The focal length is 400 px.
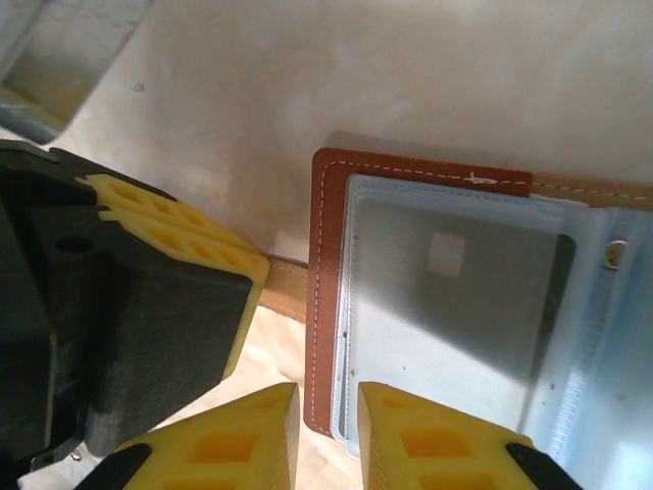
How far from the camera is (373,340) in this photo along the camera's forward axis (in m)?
0.121

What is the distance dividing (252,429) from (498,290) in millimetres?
67

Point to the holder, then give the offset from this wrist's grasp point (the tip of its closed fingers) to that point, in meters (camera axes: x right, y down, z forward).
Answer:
(324, 256), offset (-0.001, -0.033, 0.032)

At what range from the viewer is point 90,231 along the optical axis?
0.082 meters

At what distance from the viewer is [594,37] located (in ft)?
0.274

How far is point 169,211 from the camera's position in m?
0.120

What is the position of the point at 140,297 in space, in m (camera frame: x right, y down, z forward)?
(-0.038, 0.010, 0.082)

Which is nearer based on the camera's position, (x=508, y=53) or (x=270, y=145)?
(x=508, y=53)

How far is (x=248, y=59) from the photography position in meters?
0.124

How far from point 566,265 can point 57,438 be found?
126mm

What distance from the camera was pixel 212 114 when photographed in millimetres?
138

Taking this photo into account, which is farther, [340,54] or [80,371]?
[340,54]

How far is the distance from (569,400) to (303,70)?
0.112 m

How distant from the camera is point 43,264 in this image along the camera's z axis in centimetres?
7.2

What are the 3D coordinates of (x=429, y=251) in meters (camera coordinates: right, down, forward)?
(0.027, 0.001, 0.106)

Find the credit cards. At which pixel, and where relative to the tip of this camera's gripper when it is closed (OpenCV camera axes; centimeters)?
(459, 307), offset (3.4, -2.0, 1.2)

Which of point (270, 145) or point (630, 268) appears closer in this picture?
point (630, 268)

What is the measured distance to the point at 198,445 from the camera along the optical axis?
0.068 meters
